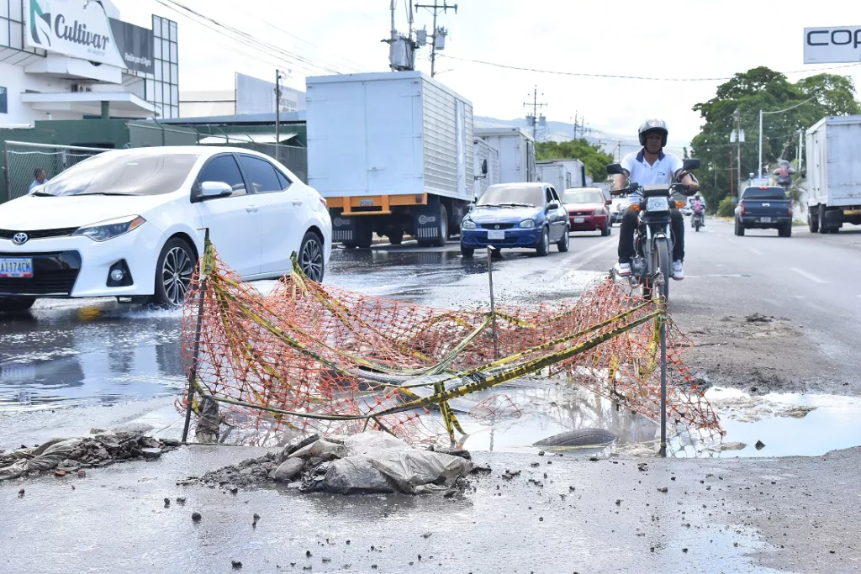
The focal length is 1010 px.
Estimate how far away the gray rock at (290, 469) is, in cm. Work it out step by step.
Edge pixels: (274, 477), (304, 462)
Real size ≈ 14.3 cm
Size in the image = √((304 − 274)² + (477 − 462)²) = 34 px
Distance from the camera = focal length × real size / size in the image = 1010 × 14.3 / 34 = 424.8 cm
